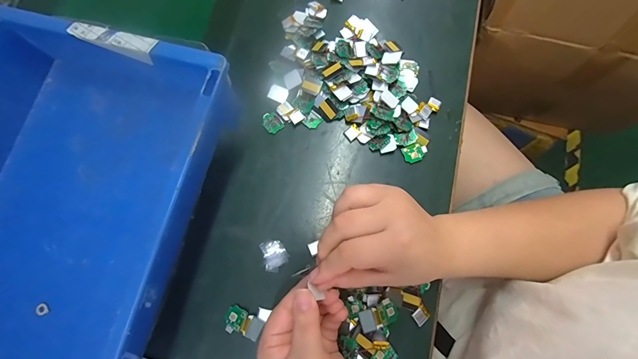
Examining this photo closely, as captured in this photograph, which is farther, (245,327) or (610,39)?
(610,39)

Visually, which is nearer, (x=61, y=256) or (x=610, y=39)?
(x=61, y=256)

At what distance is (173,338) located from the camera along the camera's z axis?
0.314 meters

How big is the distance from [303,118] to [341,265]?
7.58 inches

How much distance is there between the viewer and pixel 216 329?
12.29 inches

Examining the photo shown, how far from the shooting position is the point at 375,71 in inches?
14.27

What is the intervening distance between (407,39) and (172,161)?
0.308 metres

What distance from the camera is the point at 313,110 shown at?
0.365 m

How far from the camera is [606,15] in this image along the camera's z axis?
1.271 ft

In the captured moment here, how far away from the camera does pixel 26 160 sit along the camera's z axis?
0.289 m

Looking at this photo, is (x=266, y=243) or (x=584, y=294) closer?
(x=584, y=294)

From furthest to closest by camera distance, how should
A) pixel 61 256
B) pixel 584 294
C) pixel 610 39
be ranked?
pixel 610 39 → pixel 61 256 → pixel 584 294

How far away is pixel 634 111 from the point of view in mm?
533

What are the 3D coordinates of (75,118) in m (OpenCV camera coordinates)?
(-0.231, -0.058, 0.295)

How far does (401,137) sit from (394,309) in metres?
0.183

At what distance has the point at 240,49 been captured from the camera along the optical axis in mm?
385

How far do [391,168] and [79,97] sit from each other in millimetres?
324

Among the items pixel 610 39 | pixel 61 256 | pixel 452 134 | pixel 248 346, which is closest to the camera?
pixel 61 256

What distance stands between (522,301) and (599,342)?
0.080 meters

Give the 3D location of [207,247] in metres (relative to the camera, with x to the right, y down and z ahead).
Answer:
(-0.120, 0.074, 0.334)

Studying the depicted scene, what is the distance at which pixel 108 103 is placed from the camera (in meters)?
0.295

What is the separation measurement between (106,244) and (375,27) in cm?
36.8

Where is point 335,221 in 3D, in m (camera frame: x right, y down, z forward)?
(0.013, 0.032, 0.240)
